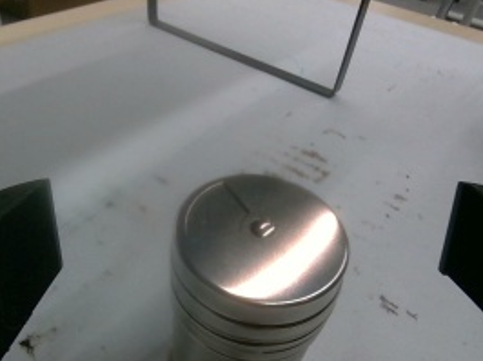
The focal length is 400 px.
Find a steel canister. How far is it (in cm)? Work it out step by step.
Pixel: (260, 240)
Opposite edges: (172, 285), (339, 287)
Span in the image = sqrt((339 - 172)^2 + (287 - 285)^2) = 167 px
True span ≈ 3.6 cm
Distance = focal length * true span / span in the image = 400 * 3.6 / 167 = 8.6 cm
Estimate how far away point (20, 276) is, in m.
0.076
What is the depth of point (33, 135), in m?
0.240
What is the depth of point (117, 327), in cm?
15.2
